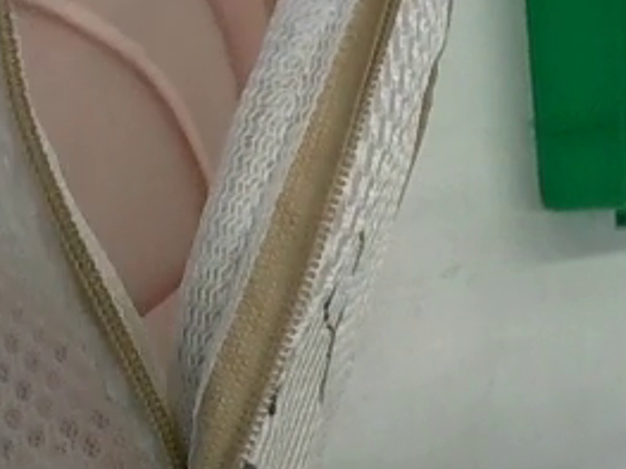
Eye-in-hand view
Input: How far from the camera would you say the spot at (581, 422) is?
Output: approx. 451 millimetres
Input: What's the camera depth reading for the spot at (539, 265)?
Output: approx. 434 millimetres
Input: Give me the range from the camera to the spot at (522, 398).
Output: approx. 419 millimetres
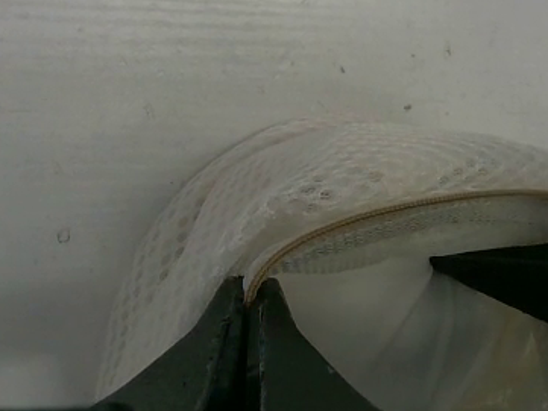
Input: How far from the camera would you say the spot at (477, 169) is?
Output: approx. 185 millimetres
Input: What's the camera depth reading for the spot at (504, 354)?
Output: approx. 216 millimetres
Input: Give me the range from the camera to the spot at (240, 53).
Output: approx. 198 millimetres
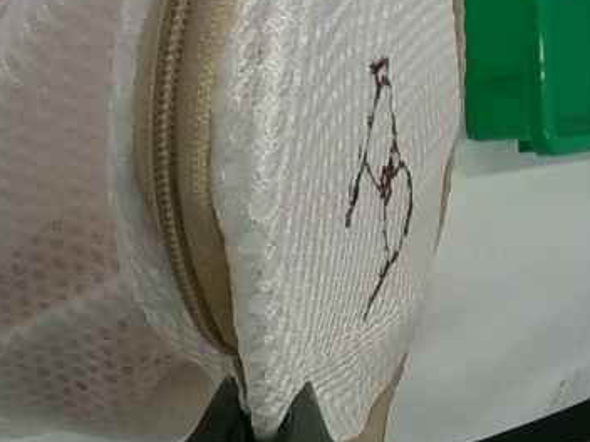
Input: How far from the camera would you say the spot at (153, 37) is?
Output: approx. 97 millimetres
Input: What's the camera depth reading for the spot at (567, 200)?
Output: approx. 529 millimetres
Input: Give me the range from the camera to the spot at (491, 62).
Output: approx. 404 millimetres
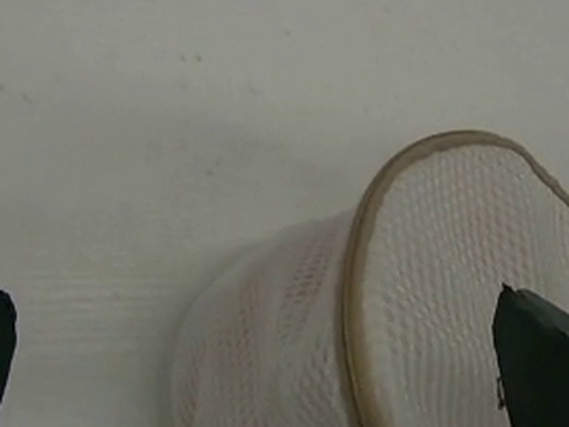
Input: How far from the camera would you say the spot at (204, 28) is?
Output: approx. 407 millimetres
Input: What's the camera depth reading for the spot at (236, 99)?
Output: approx. 404 millimetres
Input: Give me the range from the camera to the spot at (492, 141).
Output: approx. 279 millimetres
